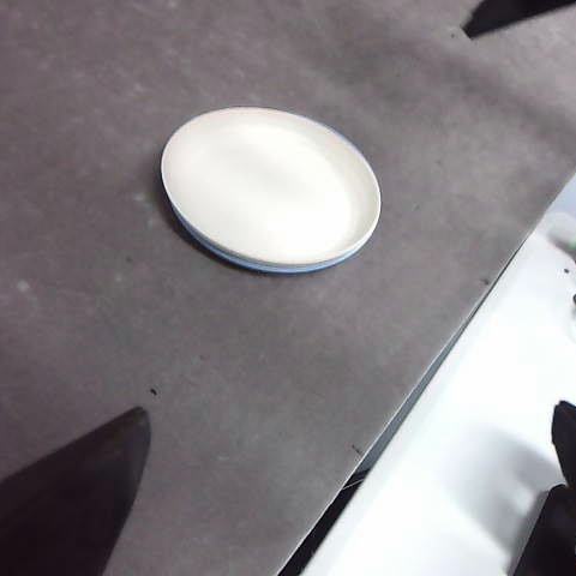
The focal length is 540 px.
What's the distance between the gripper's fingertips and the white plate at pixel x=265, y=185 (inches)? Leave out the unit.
17.2

